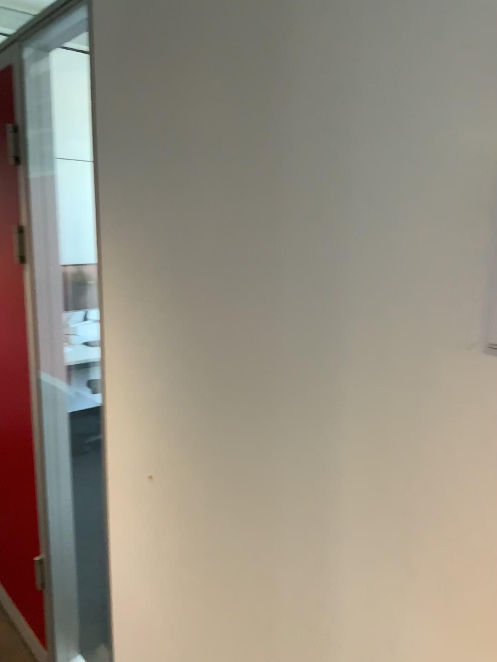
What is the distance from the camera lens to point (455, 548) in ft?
2.25

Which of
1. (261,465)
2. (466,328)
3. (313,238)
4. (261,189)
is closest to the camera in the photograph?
(466,328)

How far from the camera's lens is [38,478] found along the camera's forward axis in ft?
6.44

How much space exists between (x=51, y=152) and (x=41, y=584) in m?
1.53

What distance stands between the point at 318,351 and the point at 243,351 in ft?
0.58

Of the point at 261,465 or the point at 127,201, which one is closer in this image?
the point at 261,465

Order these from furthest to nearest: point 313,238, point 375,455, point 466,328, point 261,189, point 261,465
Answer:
point 261,465 → point 261,189 → point 313,238 → point 375,455 → point 466,328

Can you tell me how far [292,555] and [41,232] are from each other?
1.30 meters

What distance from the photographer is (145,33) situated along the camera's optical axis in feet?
3.68

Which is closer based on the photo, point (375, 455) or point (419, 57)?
point (419, 57)

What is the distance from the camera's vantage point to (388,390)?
2.44ft

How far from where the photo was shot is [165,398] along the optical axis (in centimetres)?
119

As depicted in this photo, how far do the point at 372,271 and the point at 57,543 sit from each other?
1.63 meters

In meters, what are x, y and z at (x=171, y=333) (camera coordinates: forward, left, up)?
(1.14, 0.16, -0.02)

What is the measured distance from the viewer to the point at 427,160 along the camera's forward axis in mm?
667

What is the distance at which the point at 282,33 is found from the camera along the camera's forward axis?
0.83 metres

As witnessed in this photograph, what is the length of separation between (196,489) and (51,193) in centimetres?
108

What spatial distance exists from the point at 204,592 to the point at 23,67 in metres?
1.60

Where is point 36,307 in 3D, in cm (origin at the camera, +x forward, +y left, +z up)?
(182, 69, 5)

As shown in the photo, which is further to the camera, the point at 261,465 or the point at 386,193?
the point at 261,465

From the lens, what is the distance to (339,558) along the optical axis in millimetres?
848

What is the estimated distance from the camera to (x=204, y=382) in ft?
3.52

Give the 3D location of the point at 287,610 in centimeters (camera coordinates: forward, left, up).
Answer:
(97, -7, -50)
